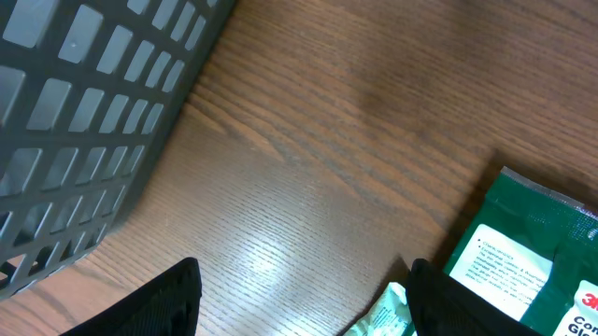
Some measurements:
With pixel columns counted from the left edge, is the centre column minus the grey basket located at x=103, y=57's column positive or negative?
positive
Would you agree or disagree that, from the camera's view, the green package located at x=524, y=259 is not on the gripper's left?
agree
